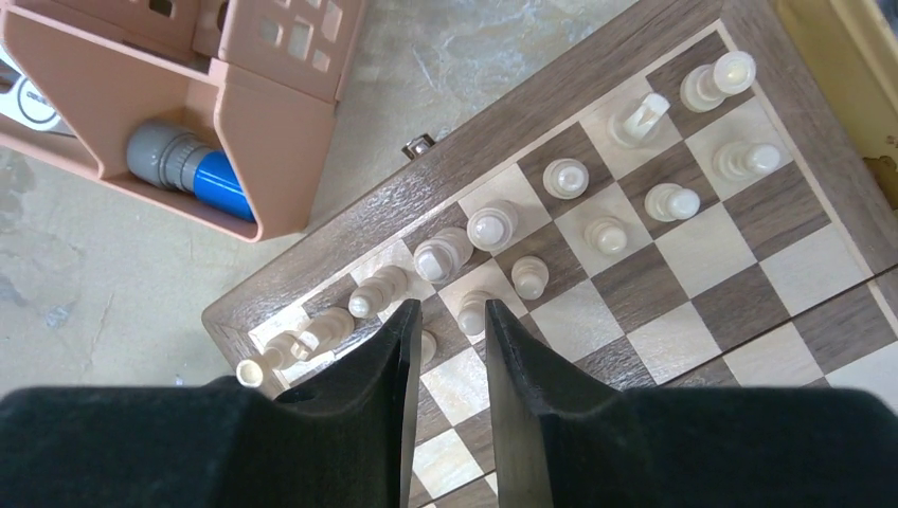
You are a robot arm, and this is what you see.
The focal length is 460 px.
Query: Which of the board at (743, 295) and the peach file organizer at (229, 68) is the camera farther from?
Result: the board
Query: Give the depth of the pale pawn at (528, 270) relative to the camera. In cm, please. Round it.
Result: about 19 cm
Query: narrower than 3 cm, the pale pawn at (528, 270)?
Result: yes
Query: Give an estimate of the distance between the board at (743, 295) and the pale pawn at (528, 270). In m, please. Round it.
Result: about 0.09 m
